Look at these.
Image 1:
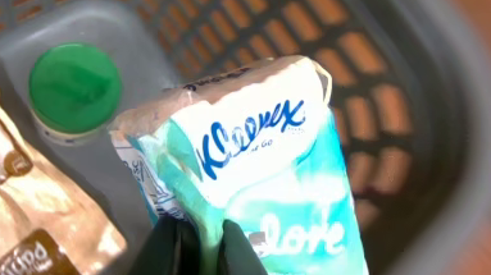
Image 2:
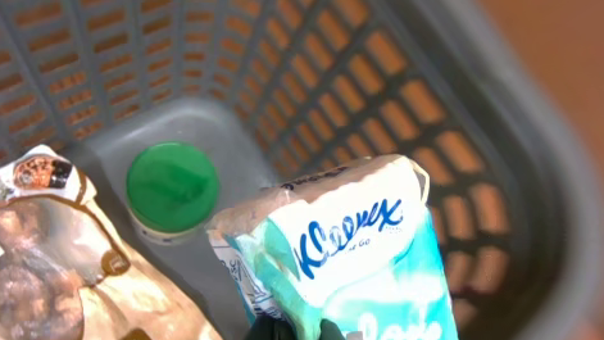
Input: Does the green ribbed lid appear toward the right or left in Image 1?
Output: Left.
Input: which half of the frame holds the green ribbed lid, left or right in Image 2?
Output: Left.
